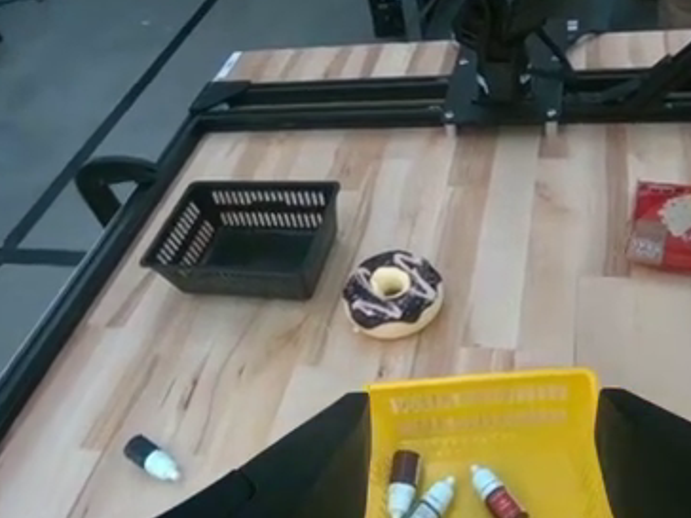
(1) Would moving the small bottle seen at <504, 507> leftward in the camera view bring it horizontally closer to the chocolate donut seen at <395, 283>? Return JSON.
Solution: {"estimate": "yes"}
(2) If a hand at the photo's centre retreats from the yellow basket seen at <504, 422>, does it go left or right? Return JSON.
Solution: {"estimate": "left"}
